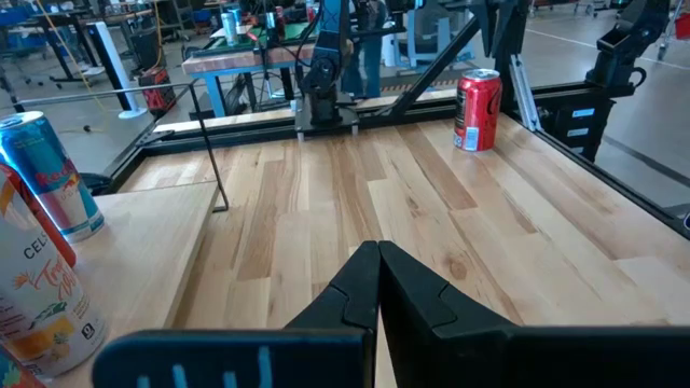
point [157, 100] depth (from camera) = 3.500 metres.
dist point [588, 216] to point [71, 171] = 0.591 metres.
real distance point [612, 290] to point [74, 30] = 5.437 metres.
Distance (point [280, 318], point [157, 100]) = 3.824 metres.
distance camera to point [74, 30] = 4.027 metres.
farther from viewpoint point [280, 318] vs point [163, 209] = Point [163, 209].
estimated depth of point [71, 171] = 0.372 metres.
